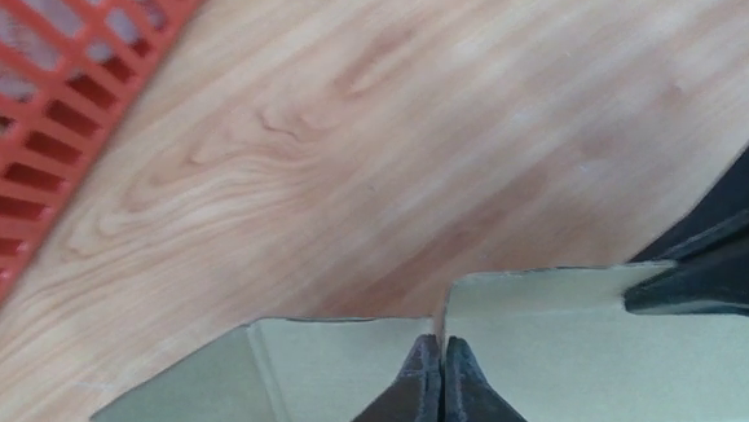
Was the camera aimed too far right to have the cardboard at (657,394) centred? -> no
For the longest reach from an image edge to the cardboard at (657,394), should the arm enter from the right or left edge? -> left
